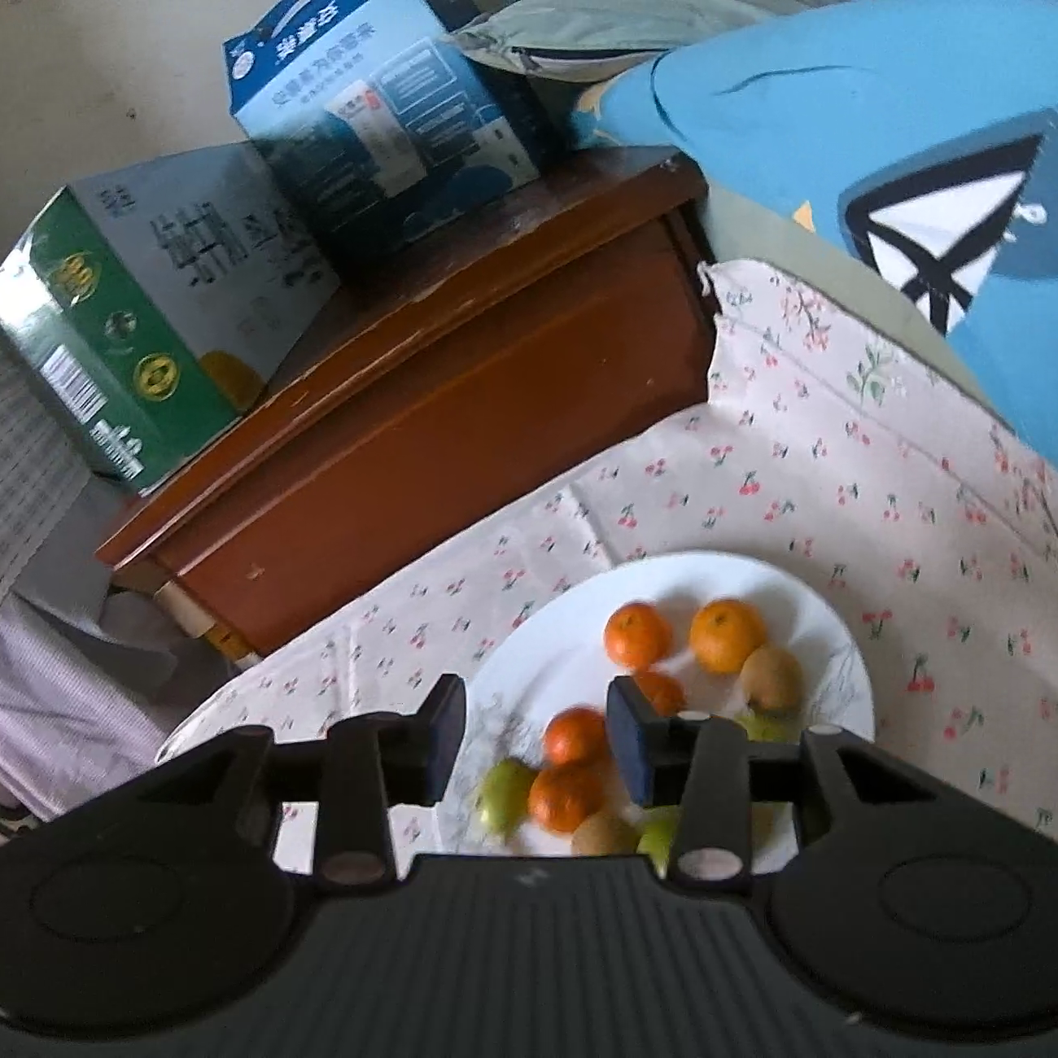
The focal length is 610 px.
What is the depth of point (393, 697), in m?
0.360
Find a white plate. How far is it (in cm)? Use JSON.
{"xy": [549, 666], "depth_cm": 30.8}
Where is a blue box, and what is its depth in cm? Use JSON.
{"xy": [378, 126], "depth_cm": 43.2}
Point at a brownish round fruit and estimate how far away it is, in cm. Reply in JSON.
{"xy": [771, 677], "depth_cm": 21.9}
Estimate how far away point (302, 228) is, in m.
0.511
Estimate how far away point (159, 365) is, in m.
0.307
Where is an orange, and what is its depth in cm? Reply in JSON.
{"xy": [726, 630], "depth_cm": 24.1}
